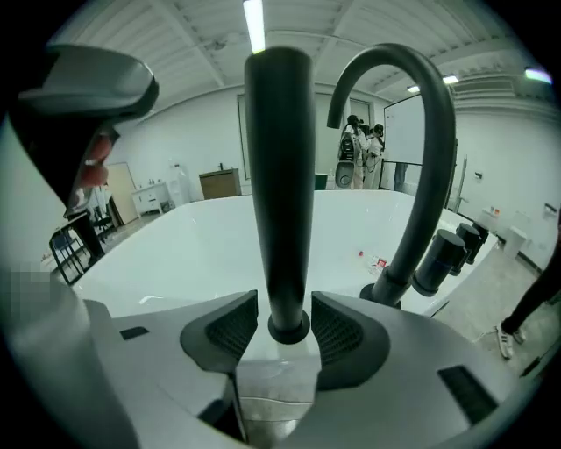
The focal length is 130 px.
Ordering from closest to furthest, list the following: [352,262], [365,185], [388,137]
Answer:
[352,262] < [388,137] < [365,185]

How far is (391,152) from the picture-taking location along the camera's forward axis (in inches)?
72.69

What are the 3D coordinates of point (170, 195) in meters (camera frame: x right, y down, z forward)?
(-3.370, -0.858, 3.292)

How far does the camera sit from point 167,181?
3185mm

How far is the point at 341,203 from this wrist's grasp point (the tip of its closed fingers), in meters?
0.991

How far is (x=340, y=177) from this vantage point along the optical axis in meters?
2.472

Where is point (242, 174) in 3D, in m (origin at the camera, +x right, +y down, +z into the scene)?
(-1.062, -1.342, 3.404)

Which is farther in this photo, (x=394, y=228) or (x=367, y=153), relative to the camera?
(x=367, y=153)

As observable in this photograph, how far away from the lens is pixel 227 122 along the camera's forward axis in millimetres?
2805

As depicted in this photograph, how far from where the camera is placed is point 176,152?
9.737ft

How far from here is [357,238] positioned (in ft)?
2.945

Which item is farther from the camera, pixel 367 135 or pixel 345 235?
pixel 367 135

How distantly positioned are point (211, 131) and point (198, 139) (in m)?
0.438

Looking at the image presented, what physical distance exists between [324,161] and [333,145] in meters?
0.544

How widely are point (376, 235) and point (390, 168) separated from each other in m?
3.350

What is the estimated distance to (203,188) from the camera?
3.240 m

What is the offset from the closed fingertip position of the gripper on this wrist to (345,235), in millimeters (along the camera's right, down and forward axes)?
(477, 29, 802)

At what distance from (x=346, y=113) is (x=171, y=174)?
534.0cm

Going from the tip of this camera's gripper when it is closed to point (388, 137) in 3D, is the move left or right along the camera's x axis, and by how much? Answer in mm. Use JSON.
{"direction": "right", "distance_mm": 2023}

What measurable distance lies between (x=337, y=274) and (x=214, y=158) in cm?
387.2

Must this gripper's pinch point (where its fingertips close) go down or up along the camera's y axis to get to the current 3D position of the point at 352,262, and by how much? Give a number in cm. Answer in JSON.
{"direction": "down", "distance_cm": 18.2}

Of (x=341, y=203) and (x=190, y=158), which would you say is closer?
(x=341, y=203)

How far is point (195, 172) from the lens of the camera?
3.264 meters

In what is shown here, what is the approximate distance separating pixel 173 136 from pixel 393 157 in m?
5.391

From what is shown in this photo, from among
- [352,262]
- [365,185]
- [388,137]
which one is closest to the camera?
[352,262]

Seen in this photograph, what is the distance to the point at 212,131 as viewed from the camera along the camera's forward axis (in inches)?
113.16

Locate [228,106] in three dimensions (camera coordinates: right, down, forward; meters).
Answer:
(-1.380, -3.063, 2.634)
